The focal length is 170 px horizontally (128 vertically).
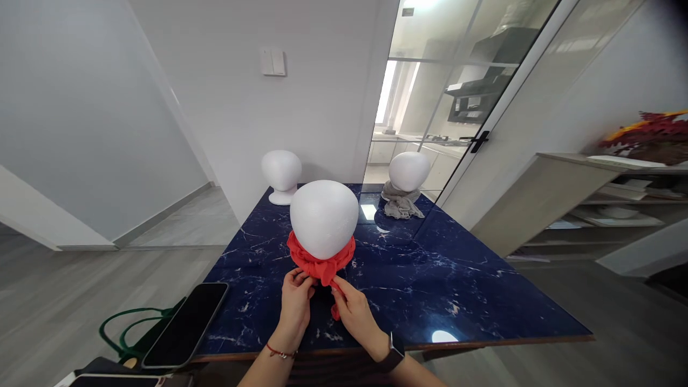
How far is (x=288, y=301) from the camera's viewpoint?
0.976 feet

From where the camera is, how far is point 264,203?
0.710 m

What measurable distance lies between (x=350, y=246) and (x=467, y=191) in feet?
4.374

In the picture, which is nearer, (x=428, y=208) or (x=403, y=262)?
(x=403, y=262)

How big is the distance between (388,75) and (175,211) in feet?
13.287

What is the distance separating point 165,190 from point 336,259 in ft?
7.246

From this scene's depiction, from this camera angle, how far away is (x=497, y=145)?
1.124 metres

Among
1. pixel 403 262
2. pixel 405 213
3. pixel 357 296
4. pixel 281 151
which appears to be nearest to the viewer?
pixel 357 296

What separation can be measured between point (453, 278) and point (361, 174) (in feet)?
2.305

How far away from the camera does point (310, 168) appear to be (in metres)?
0.832

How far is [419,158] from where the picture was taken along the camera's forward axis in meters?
0.669

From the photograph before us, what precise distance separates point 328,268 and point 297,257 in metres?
0.088

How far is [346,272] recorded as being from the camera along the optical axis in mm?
436

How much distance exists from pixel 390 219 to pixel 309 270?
1.367 feet

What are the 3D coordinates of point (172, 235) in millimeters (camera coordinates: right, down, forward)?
(-1584, 518, 1413)

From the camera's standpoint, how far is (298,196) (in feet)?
1.196

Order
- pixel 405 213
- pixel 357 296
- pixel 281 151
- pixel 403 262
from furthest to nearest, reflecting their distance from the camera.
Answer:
pixel 405 213 → pixel 281 151 → pixel 403 262 → pixel 357 296

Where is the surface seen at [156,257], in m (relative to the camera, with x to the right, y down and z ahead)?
(-1.458, 0.658, 1.184)

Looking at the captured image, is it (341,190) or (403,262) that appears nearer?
(341,190)

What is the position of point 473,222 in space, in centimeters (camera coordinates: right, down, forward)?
(103.4, 30.5, 143.6)

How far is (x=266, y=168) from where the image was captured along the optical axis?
63.1 cm

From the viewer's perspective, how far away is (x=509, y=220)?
1.199m

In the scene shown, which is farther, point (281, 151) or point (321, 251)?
point (281, 151)
